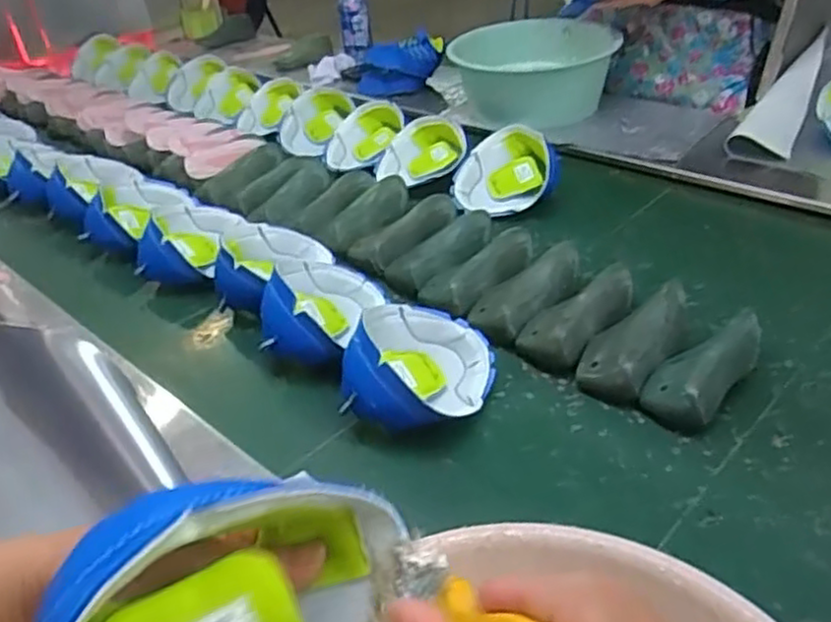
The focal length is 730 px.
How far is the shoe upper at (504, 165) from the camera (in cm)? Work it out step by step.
Opposite edges: (453, 176), (557, 176)
True span ≈ 16.4 cm
Span in pixels = 557 − 453 = 104 px
Distance = focal length × true span / span in pixels = 730 × 16.4 / 104 = 115.1 cm
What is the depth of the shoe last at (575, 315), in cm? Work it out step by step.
Opposite edges: (626, 268), (533, 364)
True span ≈ 15.3 cm
Span in pixels = √((626 − 533)² + (364 − 268)²) = 134 px
Distance = focal length × true span / span in pixels = 730 × 15.3 / 134 = 83.4 cm
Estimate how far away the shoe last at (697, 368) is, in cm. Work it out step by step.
Opposite edges: (751, 310), (660, 423)
True span ≈ 14.7 cm
Span in pixels = √((751 − 660)² + (423 − 310)²) = 145 px
Distance = focal length × true span / span in pixels = 730 × 14.7 / 145 = 74.0 cm
